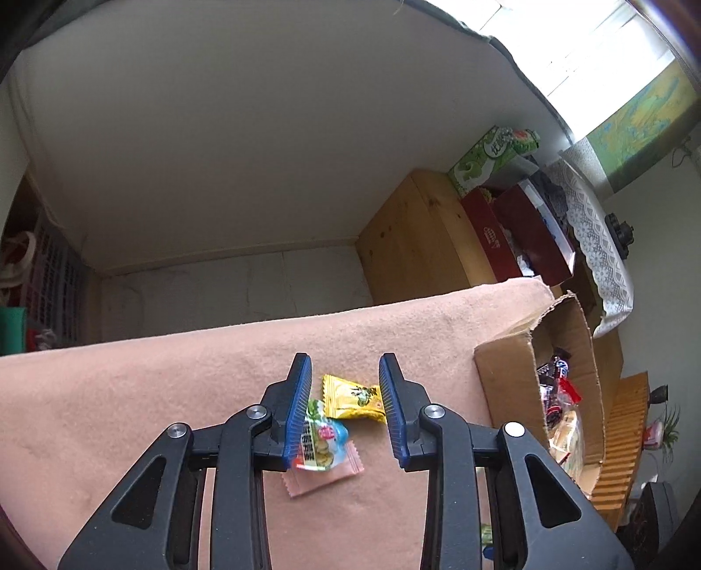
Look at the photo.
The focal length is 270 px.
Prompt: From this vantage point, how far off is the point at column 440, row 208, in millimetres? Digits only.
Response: 703

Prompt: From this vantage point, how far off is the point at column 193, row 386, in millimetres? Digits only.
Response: 130

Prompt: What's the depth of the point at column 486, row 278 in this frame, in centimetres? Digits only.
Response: 67.5

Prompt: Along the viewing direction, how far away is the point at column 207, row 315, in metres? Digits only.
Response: 0.774

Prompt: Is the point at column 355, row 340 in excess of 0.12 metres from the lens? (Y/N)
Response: Y

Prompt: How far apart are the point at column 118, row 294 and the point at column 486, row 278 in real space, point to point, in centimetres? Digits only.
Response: 114.0

